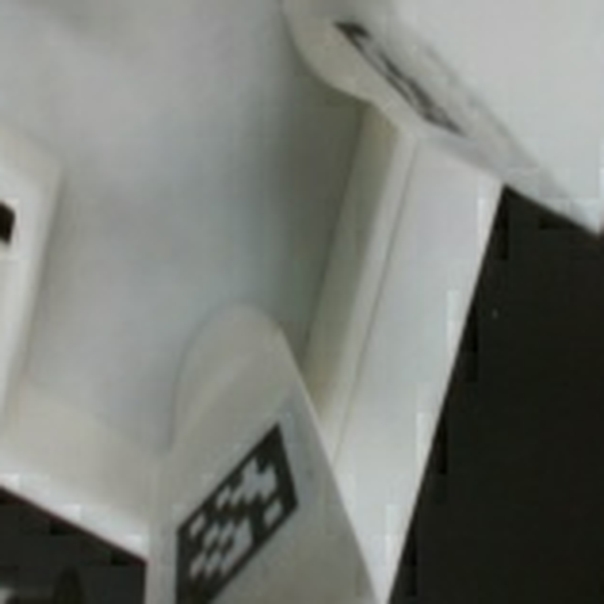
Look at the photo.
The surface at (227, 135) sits 149 mm from the camera.
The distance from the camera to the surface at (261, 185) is 153 mm.
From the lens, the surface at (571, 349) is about 179 mm away.
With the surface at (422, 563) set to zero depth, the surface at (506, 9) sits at -113 mm.
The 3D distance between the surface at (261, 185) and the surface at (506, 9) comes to 93 mm.
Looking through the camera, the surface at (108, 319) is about 150 mm away.
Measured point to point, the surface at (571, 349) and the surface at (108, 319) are 131 mm apart.
